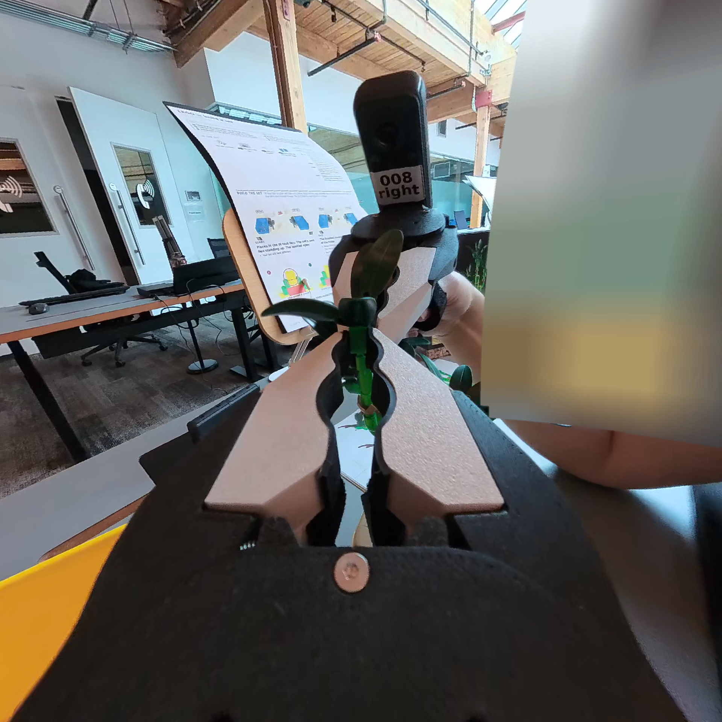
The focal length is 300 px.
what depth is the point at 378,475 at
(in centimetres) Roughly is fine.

7

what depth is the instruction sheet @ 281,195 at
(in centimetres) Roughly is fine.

53

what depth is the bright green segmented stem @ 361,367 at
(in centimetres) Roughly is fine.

14

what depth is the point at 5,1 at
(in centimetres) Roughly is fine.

252

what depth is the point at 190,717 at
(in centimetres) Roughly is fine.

4

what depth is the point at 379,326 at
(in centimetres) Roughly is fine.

16

